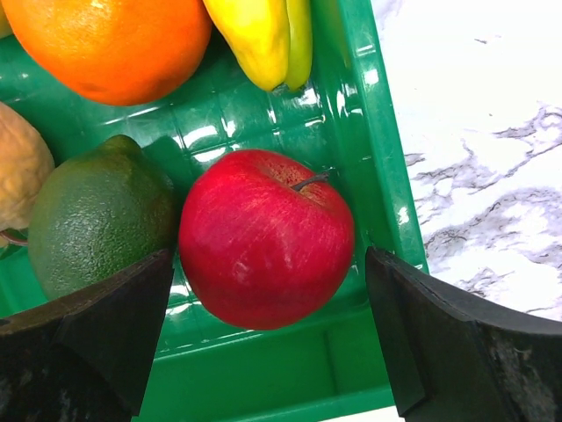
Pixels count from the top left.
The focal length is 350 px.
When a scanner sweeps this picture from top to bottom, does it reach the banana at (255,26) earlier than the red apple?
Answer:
Yes
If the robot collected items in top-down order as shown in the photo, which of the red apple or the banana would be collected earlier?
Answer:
The banana
